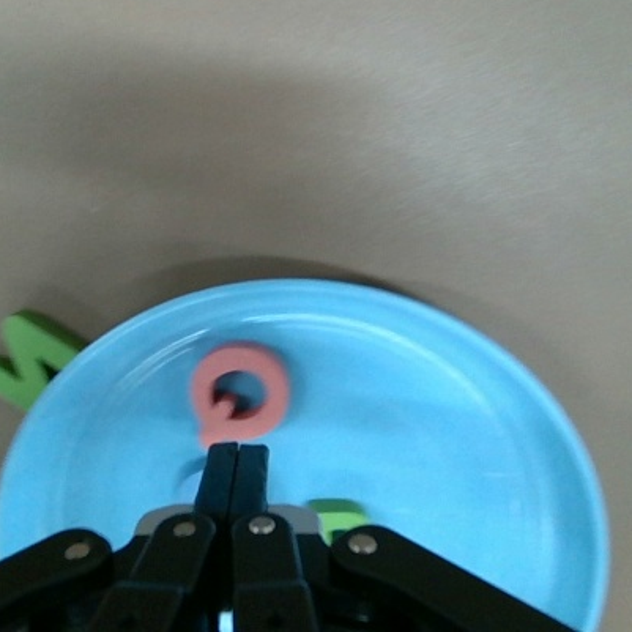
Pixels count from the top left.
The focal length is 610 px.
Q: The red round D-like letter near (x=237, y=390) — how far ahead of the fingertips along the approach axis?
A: 1.7 inches
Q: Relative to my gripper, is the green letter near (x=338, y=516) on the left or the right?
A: right
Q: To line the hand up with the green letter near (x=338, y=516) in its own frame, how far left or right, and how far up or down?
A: 1.2 inches right / 1.3 inches down
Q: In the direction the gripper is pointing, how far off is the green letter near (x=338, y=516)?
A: 1.6 inches
